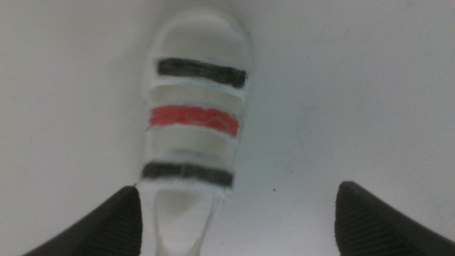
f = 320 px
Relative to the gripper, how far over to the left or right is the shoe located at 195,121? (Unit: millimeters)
Left by 19 millimeters

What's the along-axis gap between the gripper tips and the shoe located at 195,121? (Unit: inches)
1.6 inches

